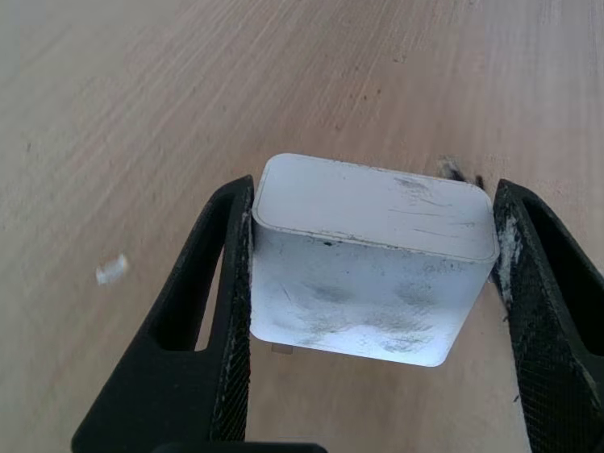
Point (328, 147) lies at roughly 19.4 centimeters from the camera.
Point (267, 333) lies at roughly 14.0 centimeters from the camera.
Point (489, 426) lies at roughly 13.3 centimeters from the camera.
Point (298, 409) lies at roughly 13.3 centimeters from the camera.
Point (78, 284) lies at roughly 15.3 centimeters from the camera.
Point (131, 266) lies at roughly 15.5 centimeters from the camera.
